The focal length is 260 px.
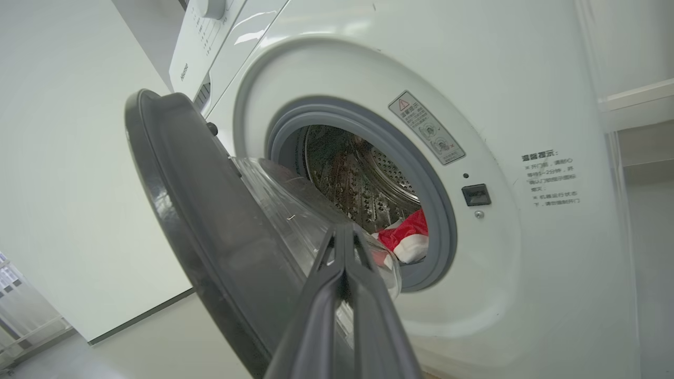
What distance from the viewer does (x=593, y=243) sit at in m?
0.192

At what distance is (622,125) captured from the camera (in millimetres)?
151

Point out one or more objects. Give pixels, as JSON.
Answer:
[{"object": "clothes", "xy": [408, 239]}]

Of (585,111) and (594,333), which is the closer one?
(585,111)

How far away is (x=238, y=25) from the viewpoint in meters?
0.331

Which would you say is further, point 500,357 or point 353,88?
point 500,357

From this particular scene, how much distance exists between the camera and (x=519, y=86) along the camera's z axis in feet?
0.583

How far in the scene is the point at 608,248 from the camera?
18.6 cm

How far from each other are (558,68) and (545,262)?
16.4cm

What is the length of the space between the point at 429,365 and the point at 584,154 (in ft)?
1.523

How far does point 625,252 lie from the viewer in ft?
0.588

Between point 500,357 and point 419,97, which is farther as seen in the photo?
point 500,357

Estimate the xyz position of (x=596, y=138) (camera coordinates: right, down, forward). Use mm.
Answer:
(166, -33, 163)

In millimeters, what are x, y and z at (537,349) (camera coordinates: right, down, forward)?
(233, 186, 278)

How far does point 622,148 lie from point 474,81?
0.102 metres

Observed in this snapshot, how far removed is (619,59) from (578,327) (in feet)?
0.782

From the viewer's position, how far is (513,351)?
0.306 m

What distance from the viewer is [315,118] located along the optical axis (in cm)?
32.7
